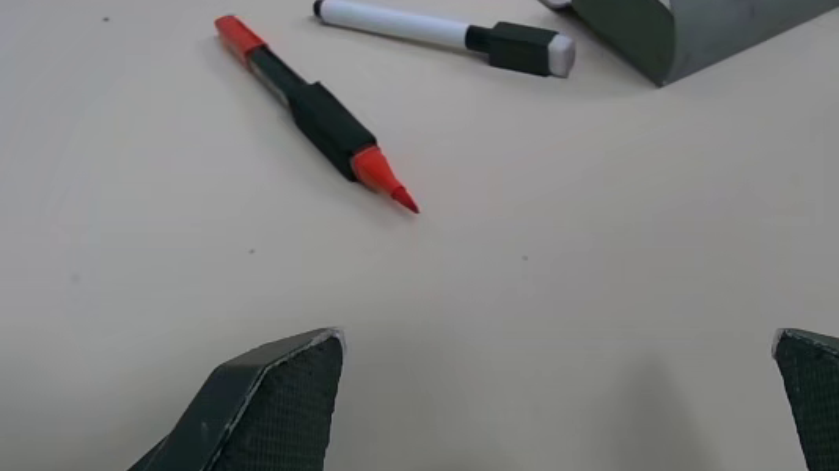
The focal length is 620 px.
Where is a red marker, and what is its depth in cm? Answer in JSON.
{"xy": [348, 143], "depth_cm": 18.3}
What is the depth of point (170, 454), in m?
0.062
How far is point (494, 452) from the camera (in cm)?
13.0
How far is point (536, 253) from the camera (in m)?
0.167
